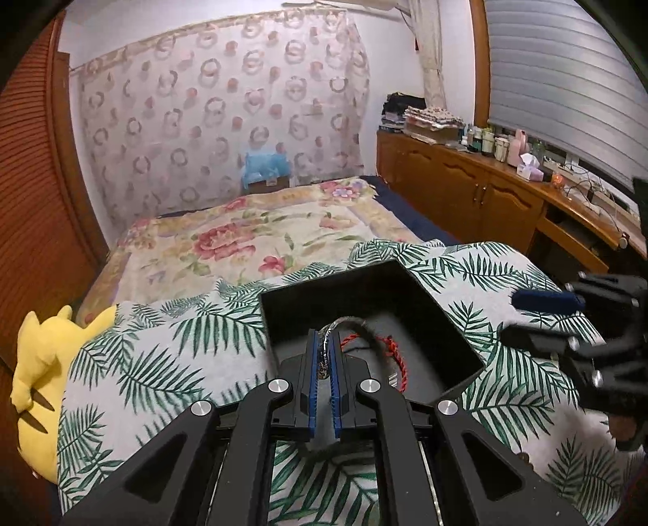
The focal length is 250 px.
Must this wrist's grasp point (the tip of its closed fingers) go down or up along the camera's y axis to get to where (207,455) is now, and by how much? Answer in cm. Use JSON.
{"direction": "down", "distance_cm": 1.6}

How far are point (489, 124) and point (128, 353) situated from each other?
2144 mm

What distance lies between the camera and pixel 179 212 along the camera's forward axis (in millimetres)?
1187

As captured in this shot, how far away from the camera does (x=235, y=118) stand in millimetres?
1483

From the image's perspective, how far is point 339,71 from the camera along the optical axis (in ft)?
4.745

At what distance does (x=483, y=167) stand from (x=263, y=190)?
142.1cm

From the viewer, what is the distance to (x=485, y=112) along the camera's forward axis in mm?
1220

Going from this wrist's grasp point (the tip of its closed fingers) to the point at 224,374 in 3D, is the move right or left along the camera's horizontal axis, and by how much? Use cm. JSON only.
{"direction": "left", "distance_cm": 8.9}

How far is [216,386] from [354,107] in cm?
209.4

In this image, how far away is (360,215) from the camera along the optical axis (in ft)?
3.479

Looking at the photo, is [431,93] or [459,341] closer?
[459,341]

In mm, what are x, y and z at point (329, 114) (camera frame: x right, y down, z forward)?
(49, -1262, 1658)

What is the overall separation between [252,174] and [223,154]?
0.937 ft

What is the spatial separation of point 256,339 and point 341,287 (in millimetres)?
96

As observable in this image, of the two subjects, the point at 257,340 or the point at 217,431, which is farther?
the point at 257,340

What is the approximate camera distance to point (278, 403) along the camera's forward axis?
0.238 ft

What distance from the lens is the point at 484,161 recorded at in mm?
1102

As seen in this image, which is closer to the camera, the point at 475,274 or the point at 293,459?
the point at 293,459

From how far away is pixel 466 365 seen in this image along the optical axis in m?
0.149

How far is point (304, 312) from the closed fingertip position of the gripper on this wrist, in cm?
8.5

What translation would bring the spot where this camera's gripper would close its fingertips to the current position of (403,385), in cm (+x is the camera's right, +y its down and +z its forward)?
(6.5, 5.4, 4.8)

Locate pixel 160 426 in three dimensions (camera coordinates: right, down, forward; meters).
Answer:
(-0.141, 0.130, 0.151)

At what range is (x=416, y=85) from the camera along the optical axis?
154.9 centimetres

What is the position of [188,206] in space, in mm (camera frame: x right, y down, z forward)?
(-1075, -550, 1728)

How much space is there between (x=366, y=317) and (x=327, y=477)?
0.152 m

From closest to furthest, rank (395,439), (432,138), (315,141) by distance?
(395,439) < (432,138) < (315,141)

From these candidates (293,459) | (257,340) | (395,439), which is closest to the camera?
(395,439)
